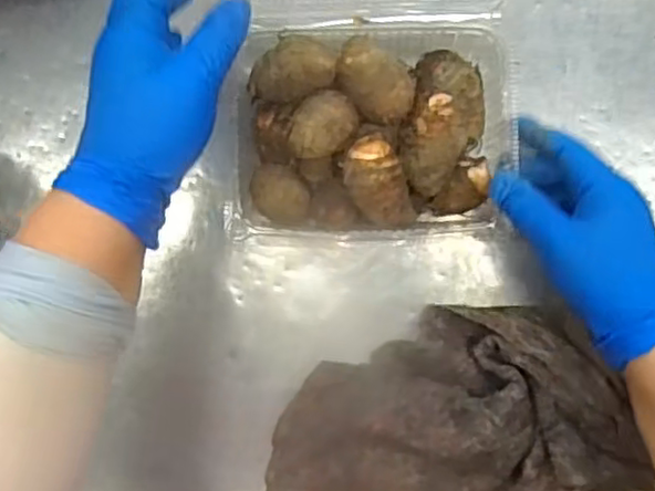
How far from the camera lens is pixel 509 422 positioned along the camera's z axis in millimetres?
435

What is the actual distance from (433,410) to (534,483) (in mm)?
77

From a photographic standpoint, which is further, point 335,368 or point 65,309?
point 335,368

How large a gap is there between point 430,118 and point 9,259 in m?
0.239

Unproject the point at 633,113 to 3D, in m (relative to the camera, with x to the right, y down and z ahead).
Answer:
(0.202, -0.087, 0.476)

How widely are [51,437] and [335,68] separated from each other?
0.246m

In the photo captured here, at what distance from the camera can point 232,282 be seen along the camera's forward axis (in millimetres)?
498

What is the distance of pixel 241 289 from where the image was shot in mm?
496

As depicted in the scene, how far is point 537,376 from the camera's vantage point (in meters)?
0.438

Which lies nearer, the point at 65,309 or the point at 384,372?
the point at 65,309

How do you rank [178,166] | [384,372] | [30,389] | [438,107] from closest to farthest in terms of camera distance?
[30,389] → [178,166] → [438,107] → [384,372]

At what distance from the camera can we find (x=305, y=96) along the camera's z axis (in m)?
0.429

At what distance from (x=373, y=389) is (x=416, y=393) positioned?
0.027 m

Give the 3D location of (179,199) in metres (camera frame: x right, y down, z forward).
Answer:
(-0.100, -0.031, 0.496)

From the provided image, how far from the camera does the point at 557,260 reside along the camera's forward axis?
398 mm

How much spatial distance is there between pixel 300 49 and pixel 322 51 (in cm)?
1.3

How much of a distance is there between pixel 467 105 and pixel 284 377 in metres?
0.217

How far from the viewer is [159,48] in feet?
1.171

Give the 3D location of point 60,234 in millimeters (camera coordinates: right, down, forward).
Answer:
(-117, -5, 322)

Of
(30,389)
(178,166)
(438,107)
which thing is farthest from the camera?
(438,107)

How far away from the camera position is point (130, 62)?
13.74 inches

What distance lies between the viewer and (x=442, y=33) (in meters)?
0.436
